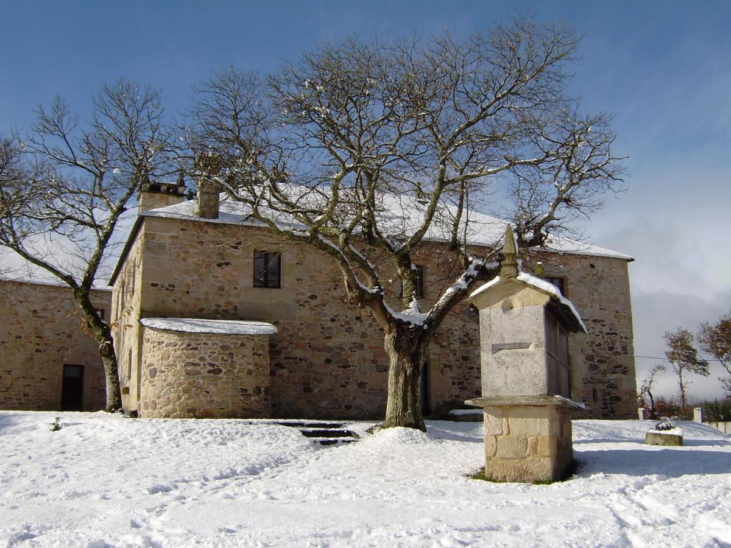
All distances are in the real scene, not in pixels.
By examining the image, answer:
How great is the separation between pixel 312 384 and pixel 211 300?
9.98 feet

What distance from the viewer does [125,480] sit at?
825 cm

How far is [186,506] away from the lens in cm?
675

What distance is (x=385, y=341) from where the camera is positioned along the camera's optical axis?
12906 millimetres

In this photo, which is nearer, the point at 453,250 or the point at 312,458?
the point at 312,458

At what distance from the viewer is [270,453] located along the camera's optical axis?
1037cm

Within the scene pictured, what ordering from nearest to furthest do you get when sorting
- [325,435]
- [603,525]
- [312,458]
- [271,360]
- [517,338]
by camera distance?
[603,525], [517,338], [312,458], [325,435], [271,360]

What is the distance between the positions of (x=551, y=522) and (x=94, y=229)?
14.8 metres

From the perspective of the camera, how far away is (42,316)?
22062 millimetres

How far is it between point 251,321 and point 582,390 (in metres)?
9.10

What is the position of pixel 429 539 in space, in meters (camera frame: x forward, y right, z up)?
(5.51, 0.50, -2.09)

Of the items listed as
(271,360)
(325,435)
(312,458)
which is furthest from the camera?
(271,360)

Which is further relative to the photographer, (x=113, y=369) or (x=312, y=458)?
(x=113, y=369)

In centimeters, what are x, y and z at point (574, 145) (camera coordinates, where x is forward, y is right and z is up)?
(1371, 409, 250)

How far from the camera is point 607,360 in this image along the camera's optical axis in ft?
63.2

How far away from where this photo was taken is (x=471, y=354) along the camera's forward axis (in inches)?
708

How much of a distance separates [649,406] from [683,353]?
501 centimetres

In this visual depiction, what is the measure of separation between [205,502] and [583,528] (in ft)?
11.8

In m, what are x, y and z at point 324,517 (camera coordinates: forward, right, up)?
(6.25, -0.36, -2.17)

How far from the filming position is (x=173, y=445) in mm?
10586

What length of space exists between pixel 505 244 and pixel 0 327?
703 inches

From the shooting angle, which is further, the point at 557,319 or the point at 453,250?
the point at 453,250

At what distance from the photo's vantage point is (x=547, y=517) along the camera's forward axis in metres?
6.27
